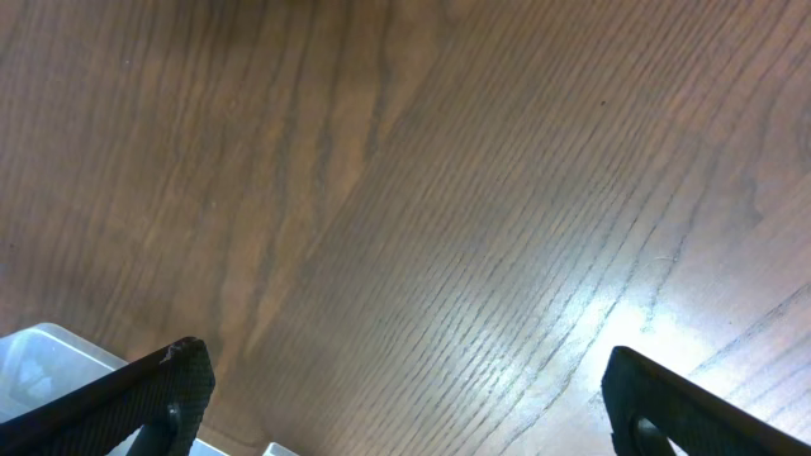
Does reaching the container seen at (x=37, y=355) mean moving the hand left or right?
left
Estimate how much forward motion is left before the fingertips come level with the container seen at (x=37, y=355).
13.0cm
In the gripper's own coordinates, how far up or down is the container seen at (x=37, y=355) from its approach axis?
11.3cm down
